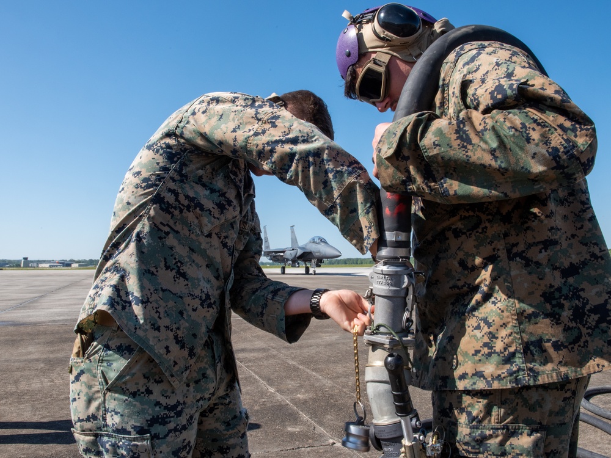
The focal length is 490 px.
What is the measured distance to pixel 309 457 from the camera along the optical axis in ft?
10.9

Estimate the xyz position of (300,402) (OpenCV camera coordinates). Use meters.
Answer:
(-0.05, 1.59, 4.48)

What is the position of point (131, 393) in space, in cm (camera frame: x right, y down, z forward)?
(-59, 56, 166)

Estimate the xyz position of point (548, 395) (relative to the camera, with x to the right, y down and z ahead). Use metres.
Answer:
(0.67, 0.46, 1.35)

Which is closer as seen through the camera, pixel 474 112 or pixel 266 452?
pixel 474 112

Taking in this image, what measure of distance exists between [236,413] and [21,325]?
9.09 m

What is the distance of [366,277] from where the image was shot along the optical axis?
112 feet

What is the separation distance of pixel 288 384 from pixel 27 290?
1941cm

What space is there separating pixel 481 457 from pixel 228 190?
1.28 meters

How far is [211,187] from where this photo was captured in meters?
1.91

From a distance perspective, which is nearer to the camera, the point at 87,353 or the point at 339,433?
the point at 87,353

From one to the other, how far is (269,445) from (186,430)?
1980mm

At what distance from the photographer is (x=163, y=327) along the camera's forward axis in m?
1.71

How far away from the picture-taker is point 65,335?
8172 mm

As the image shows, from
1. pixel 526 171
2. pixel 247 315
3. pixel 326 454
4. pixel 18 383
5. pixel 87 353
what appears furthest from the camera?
pixel 18 383

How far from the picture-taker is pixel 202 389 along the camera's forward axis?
6.04 feet

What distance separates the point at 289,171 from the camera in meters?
1.53

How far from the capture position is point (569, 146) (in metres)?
1.15

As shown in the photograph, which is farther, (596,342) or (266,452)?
(266,452)

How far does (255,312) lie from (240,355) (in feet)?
15.3

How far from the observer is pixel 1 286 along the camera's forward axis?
24234mm

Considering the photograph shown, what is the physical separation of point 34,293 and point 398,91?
20679 mm

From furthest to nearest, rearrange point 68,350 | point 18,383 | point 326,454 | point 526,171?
point 68,350
point 18,383
point 326,454
point 526,171
